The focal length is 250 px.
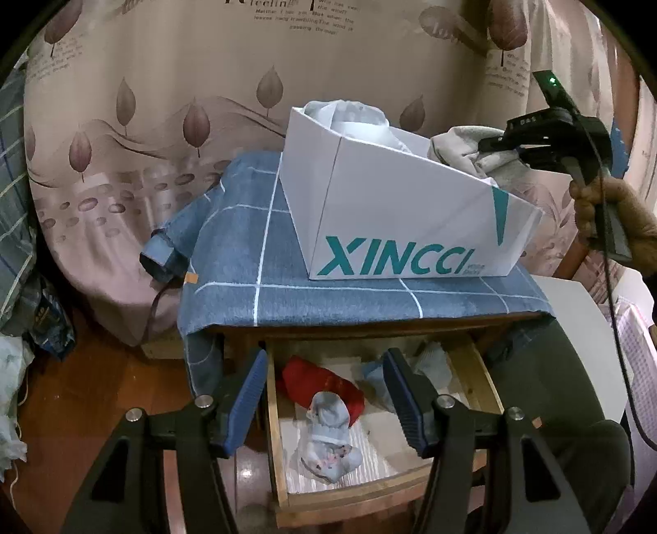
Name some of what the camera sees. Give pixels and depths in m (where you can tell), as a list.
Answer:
- red garment (319, 386): 0.325 m
- grey underwear (459, 148)
- leaf-print curtain (164, 103): 0.292 m
- wooden floor (81, 391)
- open wooden drawer (276, 432): 0.245 m
- blue checked cloth (254, 262): 0.206 m

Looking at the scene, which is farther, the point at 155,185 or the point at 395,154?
the point at 155,185

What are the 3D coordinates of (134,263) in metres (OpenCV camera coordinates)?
(-0.410, -0.044, 0.433)

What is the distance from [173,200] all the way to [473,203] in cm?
50.3

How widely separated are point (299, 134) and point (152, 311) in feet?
1.46

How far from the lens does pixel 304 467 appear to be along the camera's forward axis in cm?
27.2

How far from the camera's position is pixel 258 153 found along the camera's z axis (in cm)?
41.4

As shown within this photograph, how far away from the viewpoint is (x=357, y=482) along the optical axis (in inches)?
10.42

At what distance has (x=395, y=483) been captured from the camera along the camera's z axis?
0.22 metres

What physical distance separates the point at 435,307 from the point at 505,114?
0.38 meters

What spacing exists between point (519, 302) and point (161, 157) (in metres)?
0.61

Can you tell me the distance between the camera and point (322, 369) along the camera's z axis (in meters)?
0.34

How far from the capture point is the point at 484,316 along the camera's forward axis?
21.3 centimetres

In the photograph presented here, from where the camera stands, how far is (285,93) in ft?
1.26

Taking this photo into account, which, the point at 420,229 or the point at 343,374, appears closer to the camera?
the point at 420,229

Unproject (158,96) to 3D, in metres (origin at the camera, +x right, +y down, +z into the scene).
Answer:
(-0.287, -0.325, 0.273)

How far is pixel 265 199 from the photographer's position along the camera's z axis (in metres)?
0.29
